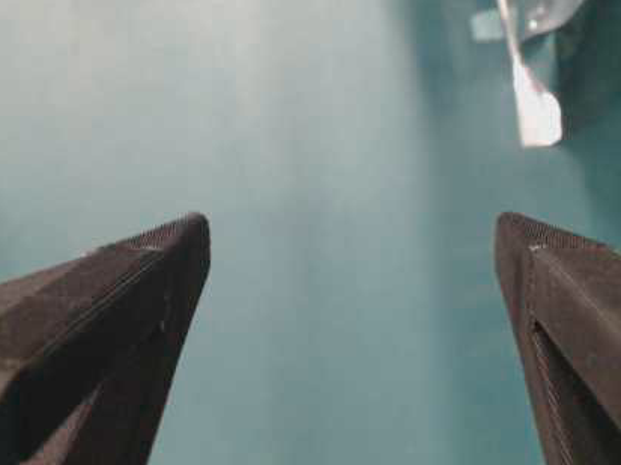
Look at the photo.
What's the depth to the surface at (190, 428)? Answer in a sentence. From the viewpoint of this photo, the surface at (190, 428) is 0.207 metres away.
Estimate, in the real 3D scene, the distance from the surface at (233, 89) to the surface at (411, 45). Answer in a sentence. From the surface at (233, 89) to the surface at (411, 45) it is 0.040 metres.
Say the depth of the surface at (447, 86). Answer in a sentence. The range from the camera to the surface at (447, 86) is 0.199 metres.
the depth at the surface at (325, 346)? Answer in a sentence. The surface at (325, 346) sits 0.201 metres from the camera.
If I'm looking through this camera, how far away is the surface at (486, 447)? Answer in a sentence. The distance from the camera to the surface at (486, 447) comes out to 0.185 metres.
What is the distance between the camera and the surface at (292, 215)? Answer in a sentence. The camera sees the surface at (292, 215) at a depth of 0.205 metres.
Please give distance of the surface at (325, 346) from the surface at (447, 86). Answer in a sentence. A straight line from the surface at (325, 346) to the surface at (447, 86) would be 0.059 metres long.
